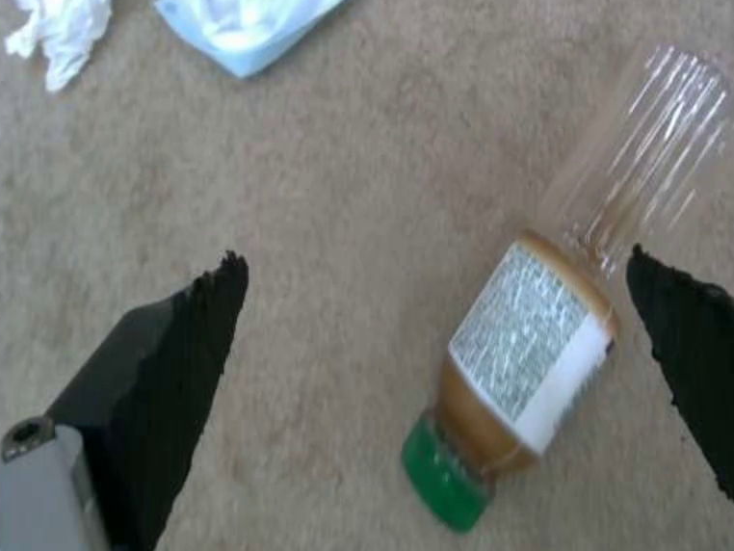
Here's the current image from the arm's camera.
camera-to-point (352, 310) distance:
25.4 cm
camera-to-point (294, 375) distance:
26.1 cm
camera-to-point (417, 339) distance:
23.9 cm
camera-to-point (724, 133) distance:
20.0 cm
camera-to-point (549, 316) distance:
17.3 cm
